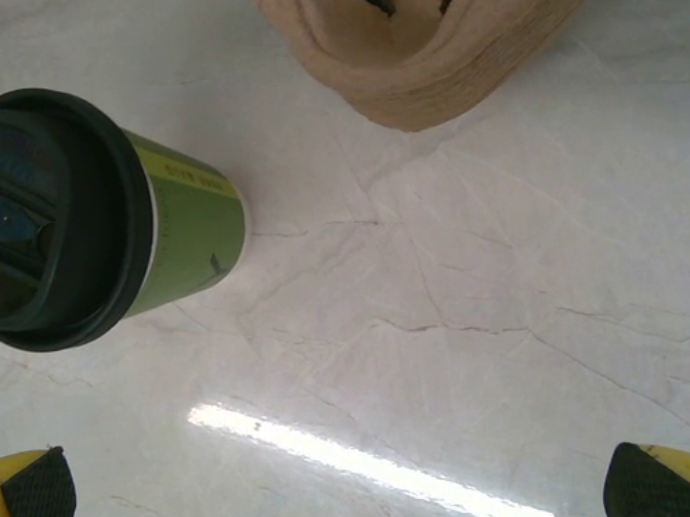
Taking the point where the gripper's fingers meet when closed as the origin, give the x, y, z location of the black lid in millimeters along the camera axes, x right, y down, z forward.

(-92, -57, 75)

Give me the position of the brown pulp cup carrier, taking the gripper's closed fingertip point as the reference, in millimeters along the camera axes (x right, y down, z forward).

(28, -121, 97)

